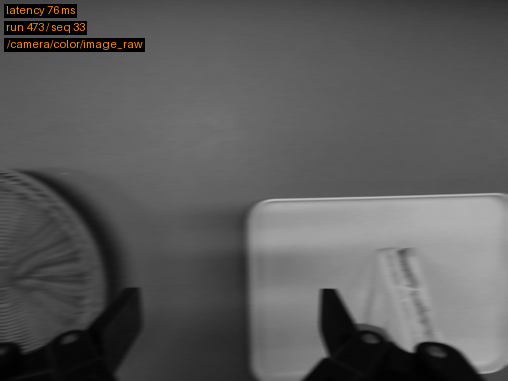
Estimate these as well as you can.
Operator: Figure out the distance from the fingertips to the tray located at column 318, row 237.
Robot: 11.1 inches away.
